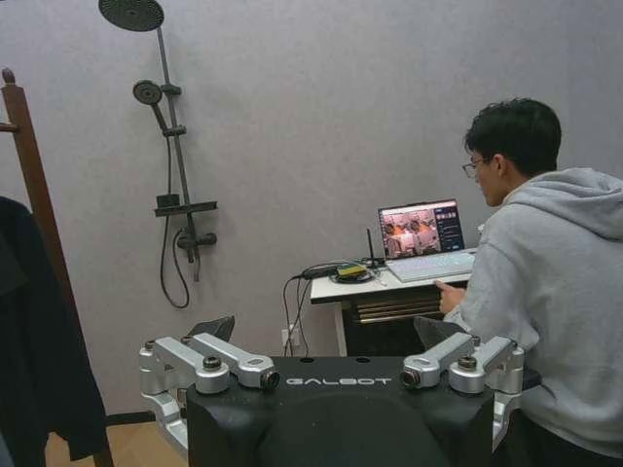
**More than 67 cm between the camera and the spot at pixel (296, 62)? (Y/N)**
Y

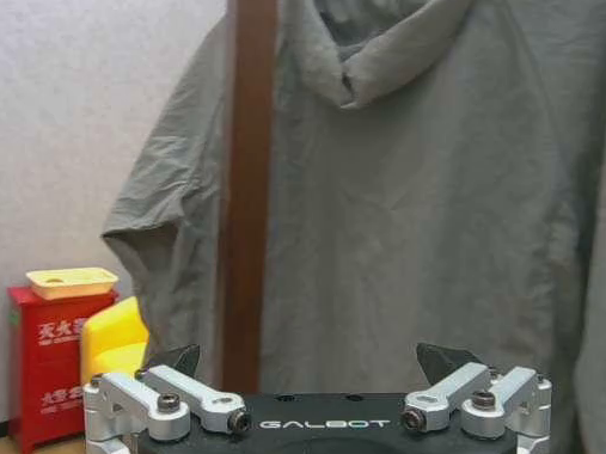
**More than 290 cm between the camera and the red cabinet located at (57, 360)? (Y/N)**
N

